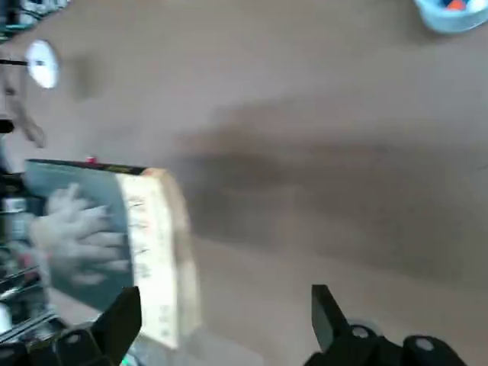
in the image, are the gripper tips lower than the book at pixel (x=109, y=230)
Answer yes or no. yes
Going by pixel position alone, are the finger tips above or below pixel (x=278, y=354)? above
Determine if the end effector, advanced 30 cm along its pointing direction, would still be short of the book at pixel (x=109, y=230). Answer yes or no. no
